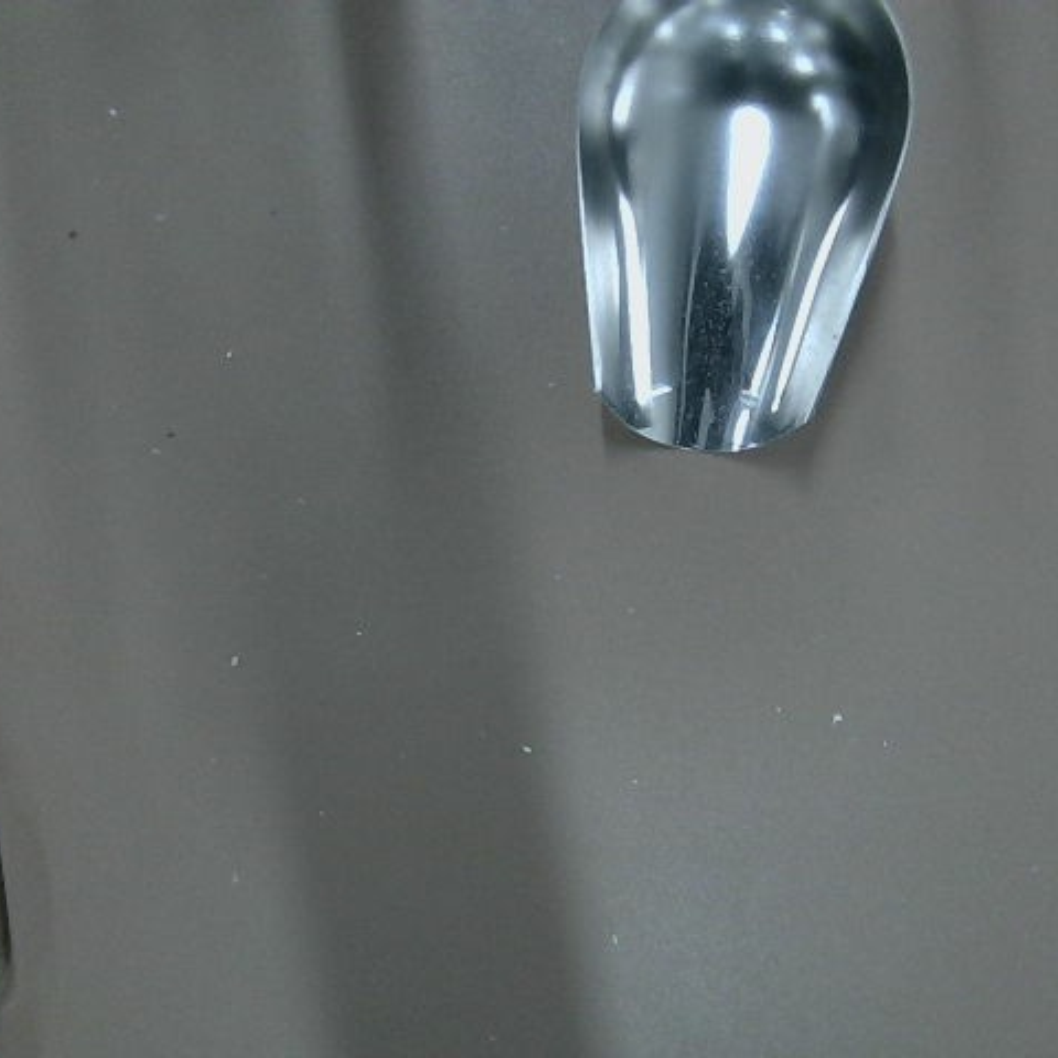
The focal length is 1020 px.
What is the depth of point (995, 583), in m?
0.326
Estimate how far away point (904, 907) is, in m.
0.329
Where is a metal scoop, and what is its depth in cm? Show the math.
Location: (746, 122)
Edge pixels: (583, 225), (880, 225)
Size in the image = 880 - 583 = 297 px
True size ≈ 8.8 cm
Distance from the camera = focal length · true size / size in the image = 1020 · 8.8 / 297 = 30.2 cm
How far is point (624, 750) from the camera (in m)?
0.333
